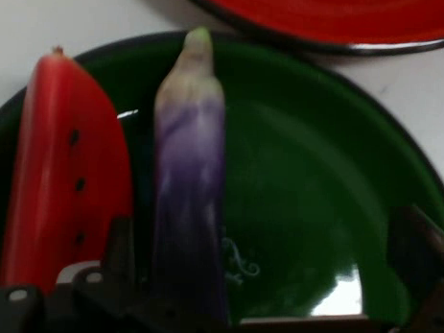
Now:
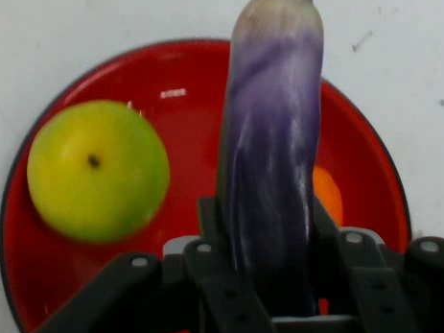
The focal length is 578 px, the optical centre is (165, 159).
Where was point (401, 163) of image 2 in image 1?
out of view
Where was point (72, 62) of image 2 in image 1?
out of view
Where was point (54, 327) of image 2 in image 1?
on the gripper
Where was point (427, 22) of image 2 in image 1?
out of view
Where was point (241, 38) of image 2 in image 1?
moved
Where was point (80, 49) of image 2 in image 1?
out of view
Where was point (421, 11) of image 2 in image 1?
out of view
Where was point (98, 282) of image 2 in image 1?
on the gripper
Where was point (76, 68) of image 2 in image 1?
out of view
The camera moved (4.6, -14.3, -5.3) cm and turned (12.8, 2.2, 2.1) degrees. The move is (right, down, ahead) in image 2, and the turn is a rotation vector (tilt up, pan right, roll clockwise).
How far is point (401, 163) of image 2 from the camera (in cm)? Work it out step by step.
Same point in image 1: out of view, so can't triangulate
Depth by eye ~ 37.8 cm
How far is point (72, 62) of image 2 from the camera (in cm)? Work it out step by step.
Same point in image 1: out of view, so can't triangulate
Depth by eye ~ 39.2 cm
